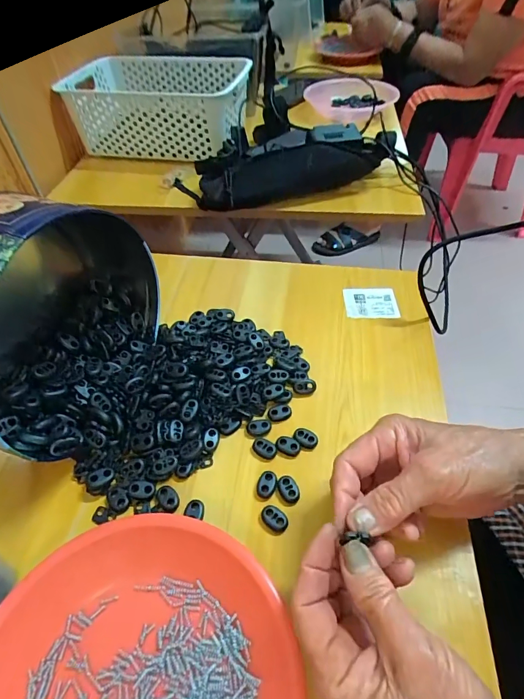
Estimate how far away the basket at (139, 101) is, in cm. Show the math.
Opposite edges: (51, 90), (247, 94)
Real size ≈ 37.8 cm
Size in pixels = √((247 − 51)² + (94 − 90)²) = 196 px
Focal length ≈ 390 px
Distance = focal length × real size / size in pixels = 390 × 37.8 / 196 = 75.2 cm
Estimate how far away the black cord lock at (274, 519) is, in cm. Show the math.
Opposite edges: (263, 508), (285, 530)
Real size ≈ 2.4 cm
Size in pixels = √((285 − 263)² + (530 − 508)²) = 31 px
Distance = focal length × real size / size in pixels = 390 × 2.4 / 31 = 30.2 cm
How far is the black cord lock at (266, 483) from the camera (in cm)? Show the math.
Opposite edges: (266, 470), (266, 499)
Real size ≈ 2.3 cm
Size in pixels = 499 − 470 = 29 px
Distance = focal length × real size / size in pixels = 390 × 2.3 / 29 = 30.9 cm
